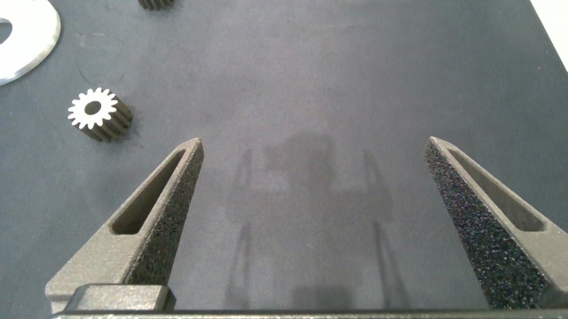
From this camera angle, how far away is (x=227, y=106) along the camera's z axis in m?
0.270

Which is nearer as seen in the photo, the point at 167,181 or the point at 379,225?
the point at 167,181

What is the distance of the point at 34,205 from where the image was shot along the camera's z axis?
0.781 ft

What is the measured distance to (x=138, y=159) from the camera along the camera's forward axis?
25.3cm

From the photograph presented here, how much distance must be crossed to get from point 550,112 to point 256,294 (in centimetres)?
30.0

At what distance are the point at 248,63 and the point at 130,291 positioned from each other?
0.260 meters

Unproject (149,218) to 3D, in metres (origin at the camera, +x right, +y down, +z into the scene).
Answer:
(-0.039, 0.016, 0.080)

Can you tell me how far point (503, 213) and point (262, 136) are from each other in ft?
0.651

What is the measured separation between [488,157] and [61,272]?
28.7 centimetres

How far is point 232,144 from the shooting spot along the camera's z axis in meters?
0.255

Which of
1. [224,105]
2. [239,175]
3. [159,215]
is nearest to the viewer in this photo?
[159,215]

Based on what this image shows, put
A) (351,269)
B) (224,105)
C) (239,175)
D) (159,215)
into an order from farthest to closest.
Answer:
(224,105) → (239,175) → (351,269) → (159,215)

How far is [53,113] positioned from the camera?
27.3cm

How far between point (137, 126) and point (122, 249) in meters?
0.224

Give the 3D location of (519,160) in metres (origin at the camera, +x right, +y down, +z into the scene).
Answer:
(0.197, 0.001, 0.242)

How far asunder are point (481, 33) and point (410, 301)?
10.81 inches

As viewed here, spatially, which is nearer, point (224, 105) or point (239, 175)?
point (239, 175)

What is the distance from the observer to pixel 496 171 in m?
0.239

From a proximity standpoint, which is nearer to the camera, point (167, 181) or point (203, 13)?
point (167, 181)

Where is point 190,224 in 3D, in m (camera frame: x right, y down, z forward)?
(-0.078, 0.052, 0.230)

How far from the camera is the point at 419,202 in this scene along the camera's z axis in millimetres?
232

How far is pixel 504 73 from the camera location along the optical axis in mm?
276

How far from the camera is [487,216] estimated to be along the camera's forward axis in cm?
8.4
